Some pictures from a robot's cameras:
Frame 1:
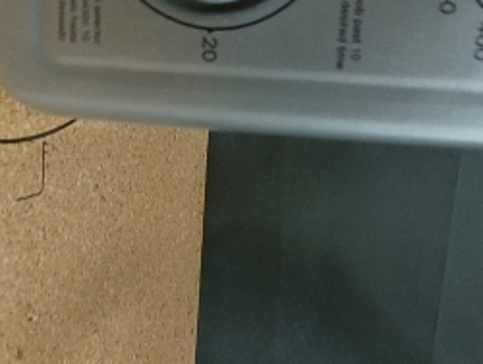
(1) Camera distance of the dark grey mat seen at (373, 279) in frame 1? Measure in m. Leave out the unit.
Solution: 0.460
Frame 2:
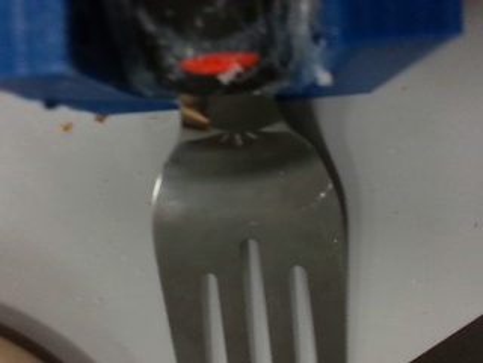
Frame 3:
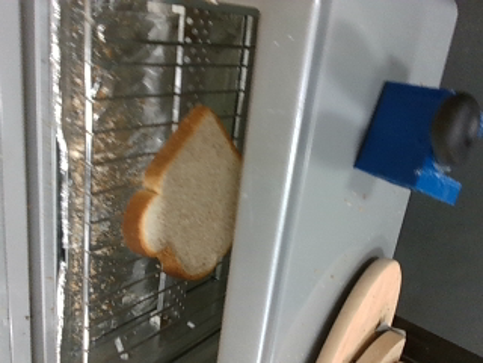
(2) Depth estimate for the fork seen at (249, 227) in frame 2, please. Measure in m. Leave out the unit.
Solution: 0.102
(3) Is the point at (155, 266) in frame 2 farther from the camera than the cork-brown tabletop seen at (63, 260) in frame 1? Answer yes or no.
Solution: no
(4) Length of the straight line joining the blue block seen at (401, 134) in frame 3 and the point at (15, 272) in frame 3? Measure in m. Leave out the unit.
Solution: 0.260
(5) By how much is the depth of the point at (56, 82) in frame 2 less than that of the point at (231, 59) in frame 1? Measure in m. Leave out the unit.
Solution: 0.057
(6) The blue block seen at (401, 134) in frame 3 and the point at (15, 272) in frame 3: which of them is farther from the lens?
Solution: point at (15, 272) in frame 3
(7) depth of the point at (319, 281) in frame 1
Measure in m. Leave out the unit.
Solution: 0.472
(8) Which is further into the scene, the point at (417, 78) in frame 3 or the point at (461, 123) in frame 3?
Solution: point at (417, 78) in frame 3
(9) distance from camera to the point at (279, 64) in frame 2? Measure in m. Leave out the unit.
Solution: 0.060
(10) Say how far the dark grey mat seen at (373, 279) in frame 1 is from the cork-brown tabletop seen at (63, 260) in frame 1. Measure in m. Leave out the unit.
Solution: 0.260
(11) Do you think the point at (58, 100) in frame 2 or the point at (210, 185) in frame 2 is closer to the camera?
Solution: point at (58, 100) in frame 2
